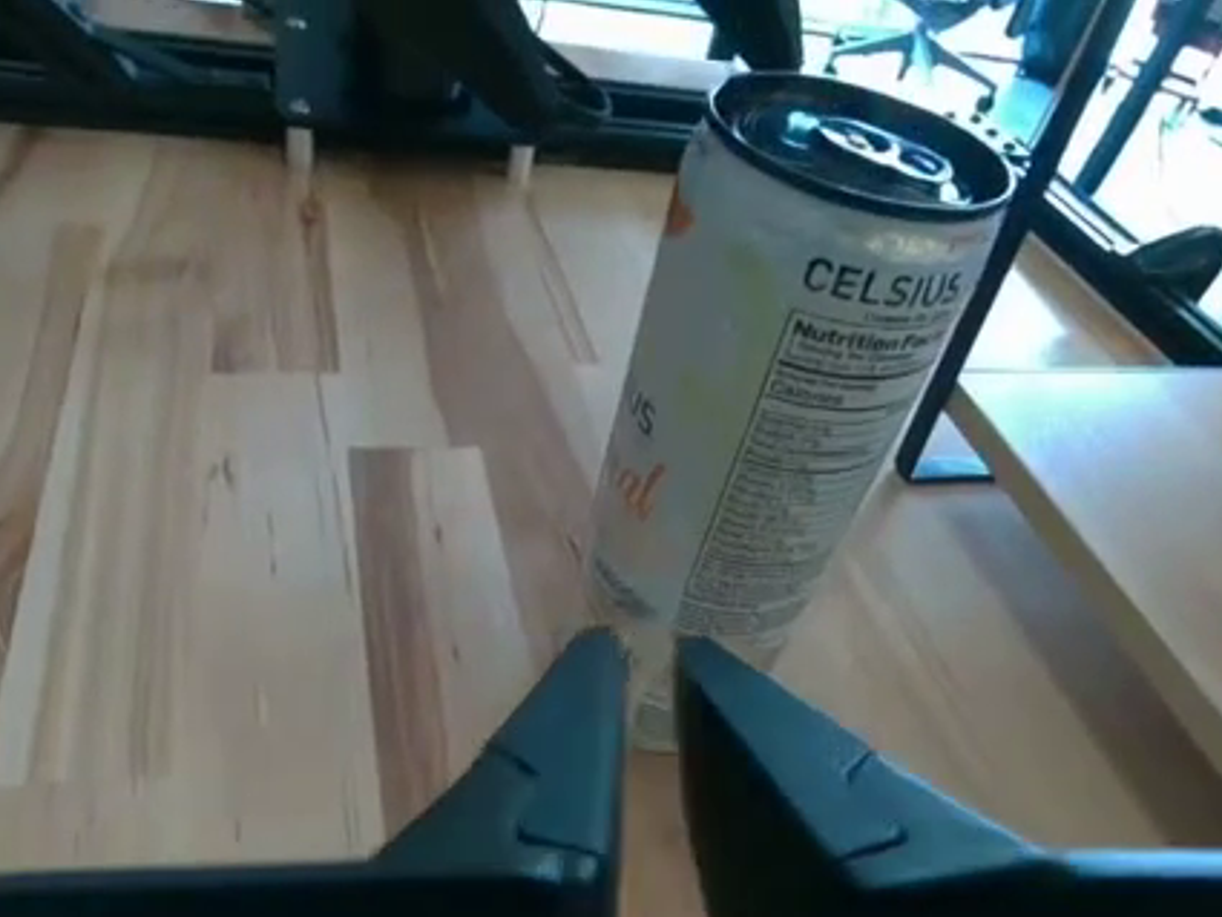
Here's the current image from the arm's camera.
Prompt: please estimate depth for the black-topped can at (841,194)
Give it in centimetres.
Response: 14.1

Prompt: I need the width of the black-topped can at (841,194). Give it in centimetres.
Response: 5.1

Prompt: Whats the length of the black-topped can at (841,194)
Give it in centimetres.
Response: 11.4

